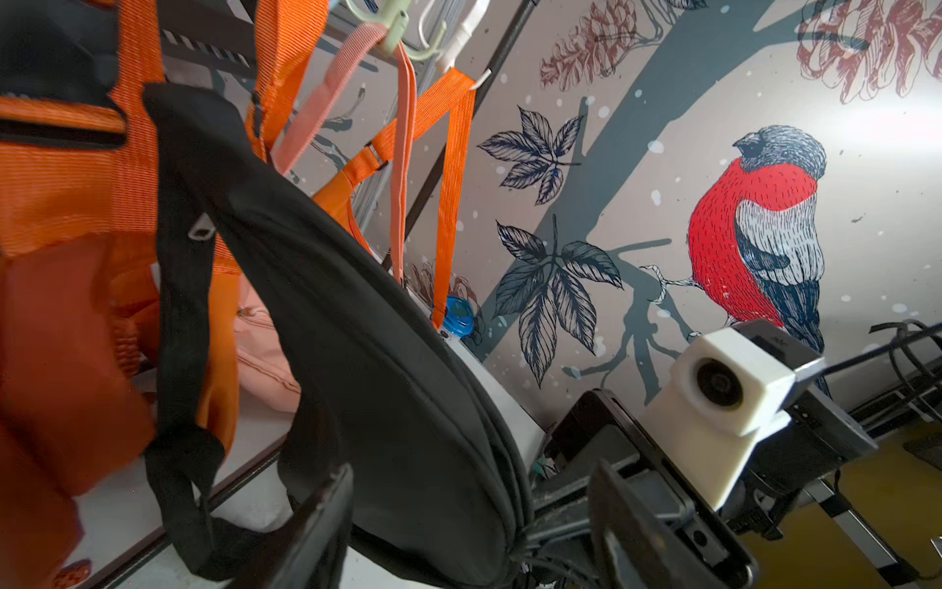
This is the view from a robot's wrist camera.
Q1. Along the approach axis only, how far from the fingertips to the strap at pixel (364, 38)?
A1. 9.3 in

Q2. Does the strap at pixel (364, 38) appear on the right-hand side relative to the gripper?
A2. No

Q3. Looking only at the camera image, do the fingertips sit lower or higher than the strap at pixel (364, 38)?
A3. Lower

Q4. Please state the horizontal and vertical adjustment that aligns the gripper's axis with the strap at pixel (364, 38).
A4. 3.0 in to the left; 5.2 in up

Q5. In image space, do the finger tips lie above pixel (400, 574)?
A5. Yes

